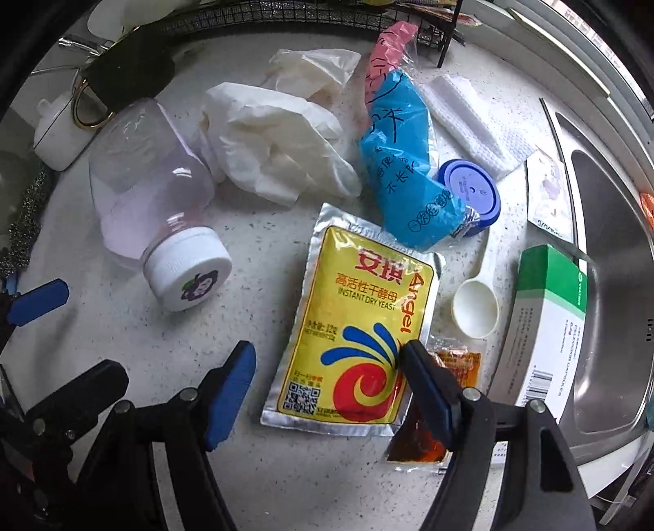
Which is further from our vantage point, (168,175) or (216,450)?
(168,175)

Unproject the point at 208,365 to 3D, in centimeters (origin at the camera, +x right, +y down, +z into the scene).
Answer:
(-5.7, 4.1, 10.1)

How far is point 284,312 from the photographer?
106 mm

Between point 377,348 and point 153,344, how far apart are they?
110 millimetres

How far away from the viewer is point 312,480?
0.094 metres

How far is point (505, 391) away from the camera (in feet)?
0.327

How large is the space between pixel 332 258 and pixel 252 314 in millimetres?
43

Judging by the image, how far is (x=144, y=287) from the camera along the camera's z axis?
0.106 meters

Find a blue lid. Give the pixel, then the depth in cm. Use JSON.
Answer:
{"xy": [474, 196], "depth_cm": 11.5}

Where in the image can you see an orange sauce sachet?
(425,437)

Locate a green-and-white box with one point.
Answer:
(544,323)

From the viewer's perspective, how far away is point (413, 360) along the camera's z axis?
9.2 centimetres

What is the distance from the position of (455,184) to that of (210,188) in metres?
0.132

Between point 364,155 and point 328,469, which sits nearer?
point 328,469

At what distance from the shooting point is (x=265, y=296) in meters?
0.107

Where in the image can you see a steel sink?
(605, 253)

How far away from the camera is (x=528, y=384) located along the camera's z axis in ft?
0.306

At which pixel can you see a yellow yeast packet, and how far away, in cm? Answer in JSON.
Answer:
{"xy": [360, 323], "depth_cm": 9.8}

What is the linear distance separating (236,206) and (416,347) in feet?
0.345

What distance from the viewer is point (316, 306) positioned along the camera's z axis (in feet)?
0.317

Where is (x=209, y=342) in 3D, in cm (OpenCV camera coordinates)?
(-5.6, 2.9, 10.3)

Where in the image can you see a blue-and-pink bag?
(405,163)

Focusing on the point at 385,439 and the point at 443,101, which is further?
the point at 443,101
